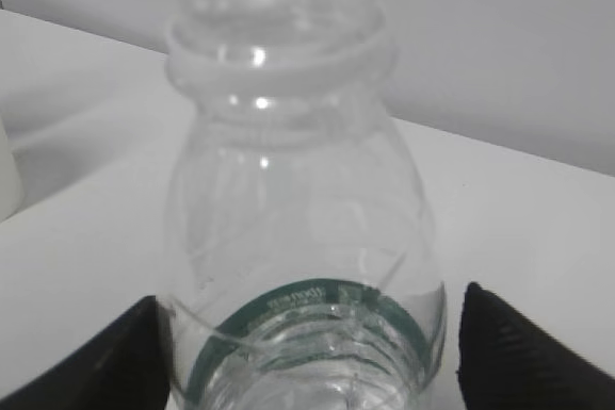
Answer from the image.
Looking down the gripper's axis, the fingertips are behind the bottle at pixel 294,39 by 34.2 cm.
